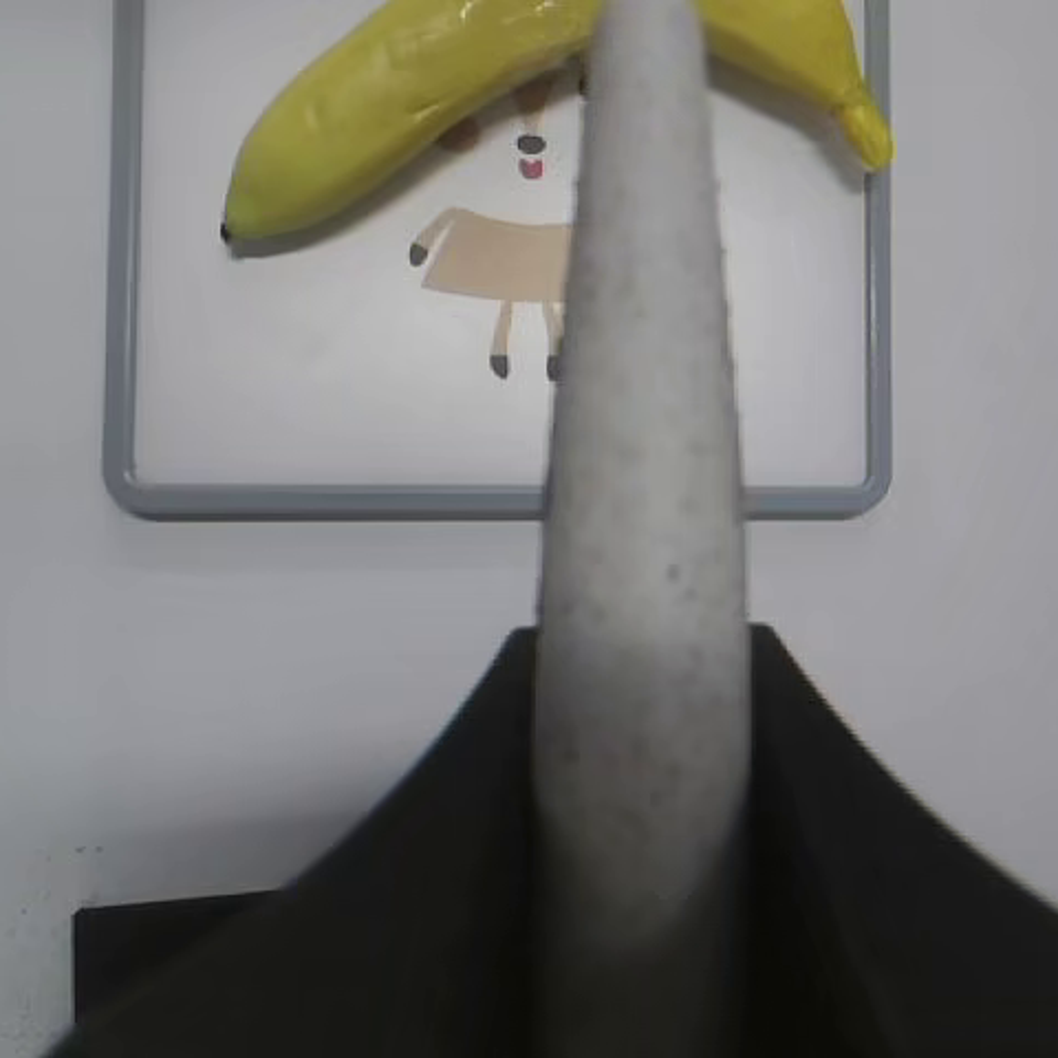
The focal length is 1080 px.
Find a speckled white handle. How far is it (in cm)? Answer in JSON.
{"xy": [642, 655], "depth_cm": 8.7}
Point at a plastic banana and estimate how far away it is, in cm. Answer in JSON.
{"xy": [422, 65], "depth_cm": 27.4}
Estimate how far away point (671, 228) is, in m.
0.095
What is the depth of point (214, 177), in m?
0.299
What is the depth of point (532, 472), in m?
0.311
